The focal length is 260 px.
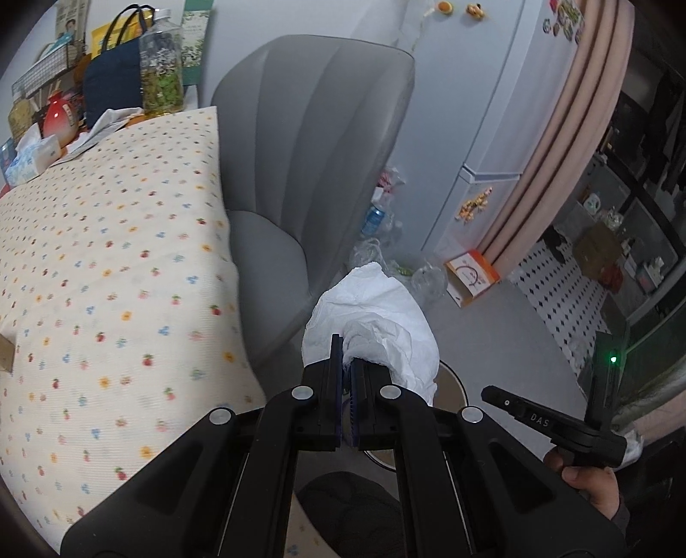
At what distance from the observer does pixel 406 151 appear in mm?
939

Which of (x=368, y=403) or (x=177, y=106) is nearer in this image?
(x=368, y=403)

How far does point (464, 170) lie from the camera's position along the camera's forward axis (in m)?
0.748

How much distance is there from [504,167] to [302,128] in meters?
0.752

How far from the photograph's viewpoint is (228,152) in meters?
0.541

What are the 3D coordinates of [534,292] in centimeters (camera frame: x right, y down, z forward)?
(116.6, 10.6, 129.9)

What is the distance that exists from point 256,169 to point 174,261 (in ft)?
1.590

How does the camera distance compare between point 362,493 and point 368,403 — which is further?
point 362,493

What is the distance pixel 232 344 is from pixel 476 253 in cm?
132.3

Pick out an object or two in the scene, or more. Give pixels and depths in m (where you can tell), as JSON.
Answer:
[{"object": "dotted-cloth table", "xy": [106, 266]}, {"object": "crumpled white tissue", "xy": [377, 317]}, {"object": "fridge", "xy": [492, 107], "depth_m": 0.563}]

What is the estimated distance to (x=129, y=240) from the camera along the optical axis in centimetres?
16.3

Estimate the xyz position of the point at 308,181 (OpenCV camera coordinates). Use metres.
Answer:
(-0.068, -0.188, 0.508)

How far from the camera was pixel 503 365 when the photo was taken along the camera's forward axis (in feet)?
3.171

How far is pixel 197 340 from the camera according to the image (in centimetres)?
13.2

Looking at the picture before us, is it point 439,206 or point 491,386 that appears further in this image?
point 439,206

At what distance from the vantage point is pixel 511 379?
92.7 cm

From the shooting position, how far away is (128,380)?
0.105 meters

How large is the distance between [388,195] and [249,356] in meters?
0.812
